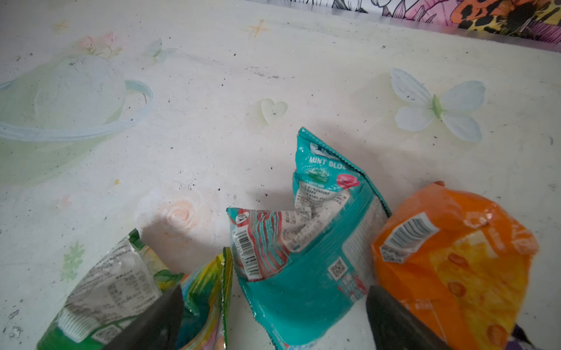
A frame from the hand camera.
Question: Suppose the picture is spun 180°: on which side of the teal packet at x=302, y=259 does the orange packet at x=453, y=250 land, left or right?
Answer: left

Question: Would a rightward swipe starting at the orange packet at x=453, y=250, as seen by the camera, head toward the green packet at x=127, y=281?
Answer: no

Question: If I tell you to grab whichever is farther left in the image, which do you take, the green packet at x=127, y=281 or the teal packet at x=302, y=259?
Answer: the green packet

